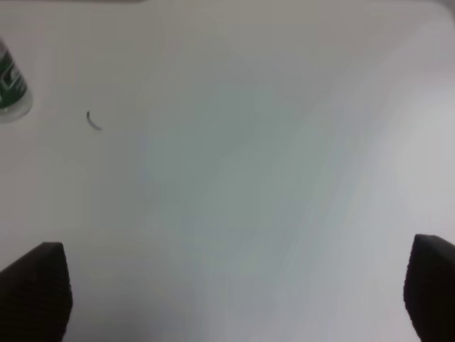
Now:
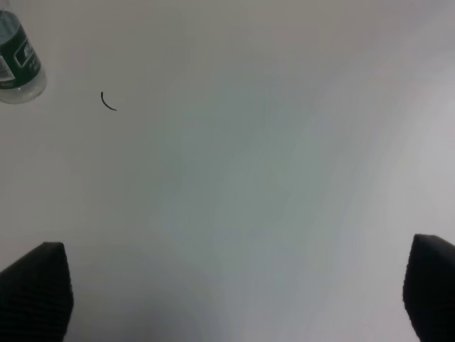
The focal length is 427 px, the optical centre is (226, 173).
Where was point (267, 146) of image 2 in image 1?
[247, 165]
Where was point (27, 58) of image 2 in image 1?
[14, 80]
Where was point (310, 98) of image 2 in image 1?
[288, 118]
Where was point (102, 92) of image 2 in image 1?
[87, 112]
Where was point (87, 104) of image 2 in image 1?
[72, 123]
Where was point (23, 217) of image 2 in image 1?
[10, 237]
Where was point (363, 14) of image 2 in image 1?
[339, 35]
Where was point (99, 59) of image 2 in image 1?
[85, 78]
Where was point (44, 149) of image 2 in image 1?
[30, 169]
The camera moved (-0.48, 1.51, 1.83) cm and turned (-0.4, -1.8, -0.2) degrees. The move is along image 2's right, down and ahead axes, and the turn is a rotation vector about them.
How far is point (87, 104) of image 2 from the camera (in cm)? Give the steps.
Match in image 1: (72, 123)
Lens distortion: small
With the camera's turn undone = (72, 123) rotated by (0.4, 1.8, 0.2) degrees = (87, 120)
Disparity in y = 120 - 104 = 16 px
Pixels from centre = 120 - 173 = -53 px
Depth = (focal length * move down - pixels from centre * move ahead) / disparity = (427 * 1.51 - (-53) * 1.83) / 16 = (644.77 - (-96.99)) / 16 = 741.76 / 16 = 46.4 cm
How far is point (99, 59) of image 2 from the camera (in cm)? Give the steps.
Match in image 1: (85, 78)
Lens distortion: small
With the camera's turn undone = (85, 78) rotated by (0.4, 1.8, 0.2) degrees = (100, 75)
Disparity in y = 75 - 59 = 16 px
Pixels from centre = 75 - 173 = -98 px
Depth = (focal length * move down - pixels from centre * move ahead) / disparity = (427 * 1.51 - (-98) * 1.83) / 16 = (644.77 - (-179.34)) / 16 = 824.11 / 16 = 51.5 cm
